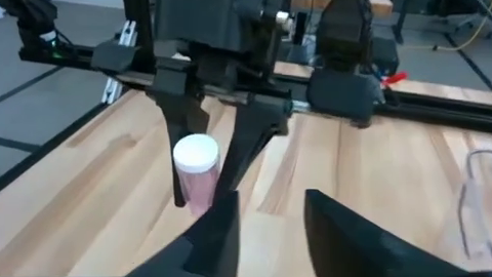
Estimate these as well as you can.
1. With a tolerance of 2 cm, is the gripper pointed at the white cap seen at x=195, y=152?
No
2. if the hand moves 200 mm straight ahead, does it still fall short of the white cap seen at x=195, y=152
No
